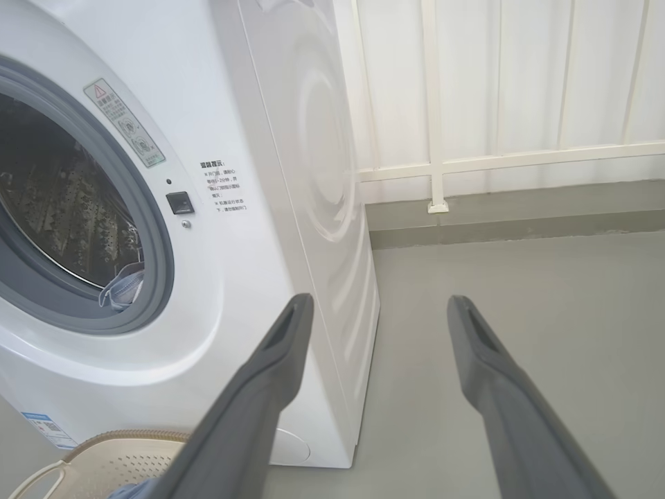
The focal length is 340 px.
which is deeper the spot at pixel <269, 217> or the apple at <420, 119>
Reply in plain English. I'd need a view that shows the apple, and this one doesn't.
Need depth of the spot at pixel <519, 206> from the camera. Measure in millimeters. No need to be exact. Reply in plain English. The depth of the spot at pixel <519, 206> is 1000 millimeters.
Looking at this photo, what's the depth of the white railing at <550, 152>? Measure in millimeters. No need to be exact. Reply in plain English. The white railing at <550, 152> appears at a camera distance of 913 millimeters.
In the actual world, the spot at pixel <600, 245> is how far from the spot at pixel <370, 49>? Measure in millimeters. No need to be exact. Reply in plain English. The distance from the spot at pixel <600, 245> to the spot at pixel <370, 49> is 837 millimeters.
